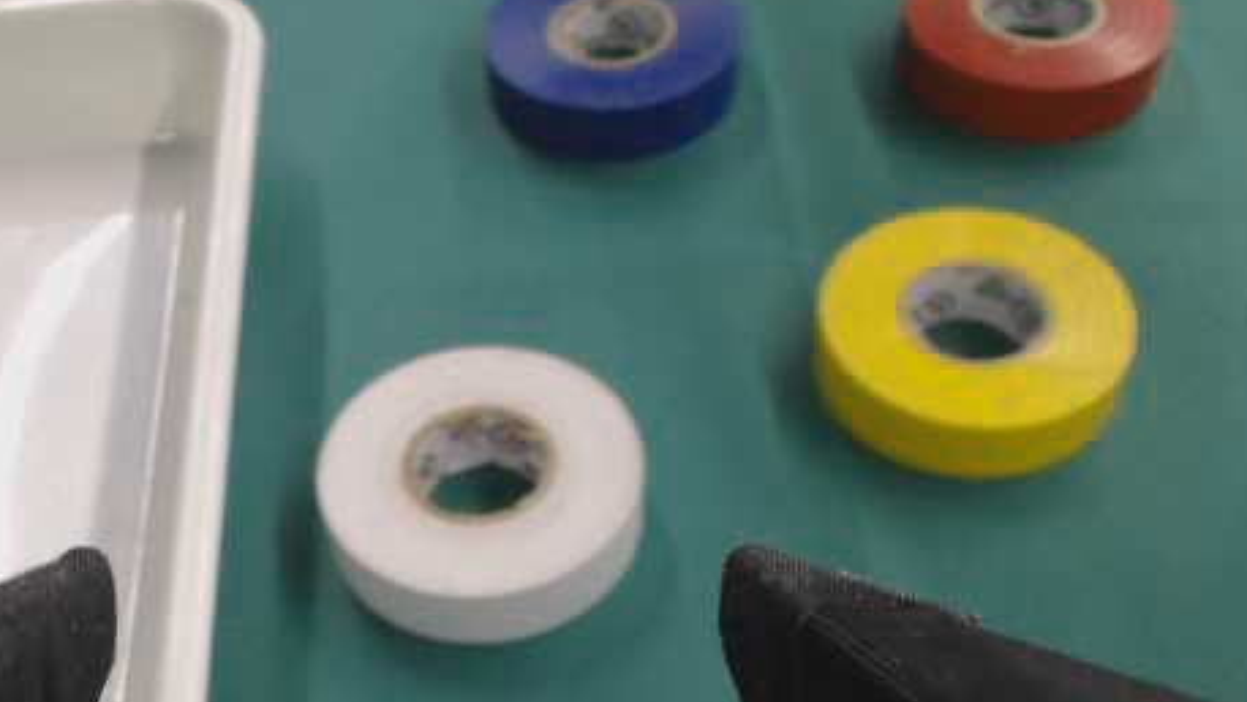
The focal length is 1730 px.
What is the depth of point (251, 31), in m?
0.479
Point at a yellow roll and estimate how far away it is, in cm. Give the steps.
Position in the image: (940, 289)
Edge pixels: (819, 335), (1134, 353)
Span in the image = √((1134 − 819)² + (353 − 335)²) = 316 px
Real span ≈ 7.2 cm
Depth = focal length × real span ÷ span in the image = 1730 × 7.2 ÷ 316 = 39.4 cm
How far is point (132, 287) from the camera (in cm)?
47.9
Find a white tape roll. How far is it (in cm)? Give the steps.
Position in the image: (499, 570)
Edge pixels: (319, 495), (643, 495)
Span in the image = 643 − 319 = 324 px
Real span ≈ 7.4 cm
Depth = focal length × real span ÷ span in the image = 1730 × 7.4 ÷ 324 = 39.5 cm
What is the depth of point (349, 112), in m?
0.519
